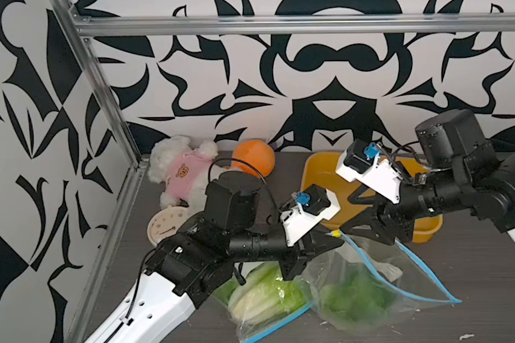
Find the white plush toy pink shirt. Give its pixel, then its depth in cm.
(175, 162), 108.8 cm
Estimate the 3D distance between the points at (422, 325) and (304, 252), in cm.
48.0
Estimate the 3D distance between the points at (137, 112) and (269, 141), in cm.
36.6
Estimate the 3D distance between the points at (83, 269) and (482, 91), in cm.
112.0
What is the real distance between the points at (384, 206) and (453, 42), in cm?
65.5
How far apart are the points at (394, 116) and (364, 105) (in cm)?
9.2
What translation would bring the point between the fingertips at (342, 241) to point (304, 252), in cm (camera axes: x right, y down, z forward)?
-5.7, 0.7, -8.5
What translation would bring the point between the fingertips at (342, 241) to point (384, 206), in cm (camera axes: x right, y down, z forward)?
4.8, -5.7, -10.5
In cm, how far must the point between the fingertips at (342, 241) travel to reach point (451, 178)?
21.2
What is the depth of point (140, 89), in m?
1.091
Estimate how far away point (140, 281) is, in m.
0.464
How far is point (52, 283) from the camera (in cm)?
89.0
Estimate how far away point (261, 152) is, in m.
1.135
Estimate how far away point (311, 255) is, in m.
0.575
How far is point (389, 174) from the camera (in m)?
0.533
